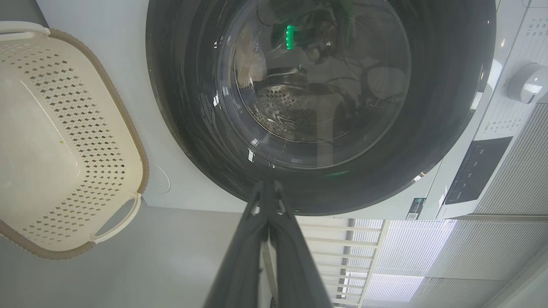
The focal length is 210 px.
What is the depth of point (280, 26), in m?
0.290
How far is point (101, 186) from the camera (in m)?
0.397
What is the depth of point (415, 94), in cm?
28.7
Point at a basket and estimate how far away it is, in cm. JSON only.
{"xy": [75, 167], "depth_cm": 40.2}
